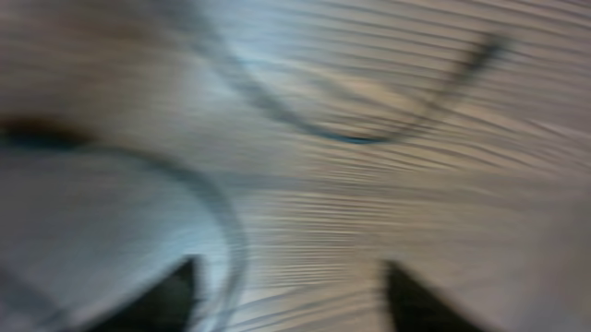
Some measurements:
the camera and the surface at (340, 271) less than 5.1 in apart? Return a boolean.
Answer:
false
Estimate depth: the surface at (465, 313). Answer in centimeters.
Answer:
33.7 cm
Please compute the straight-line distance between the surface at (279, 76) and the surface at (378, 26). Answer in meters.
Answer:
0.071 m
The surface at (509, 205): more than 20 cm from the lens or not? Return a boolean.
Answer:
true
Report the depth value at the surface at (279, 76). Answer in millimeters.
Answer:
175 mm
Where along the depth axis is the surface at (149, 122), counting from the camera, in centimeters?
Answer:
15.9 cm
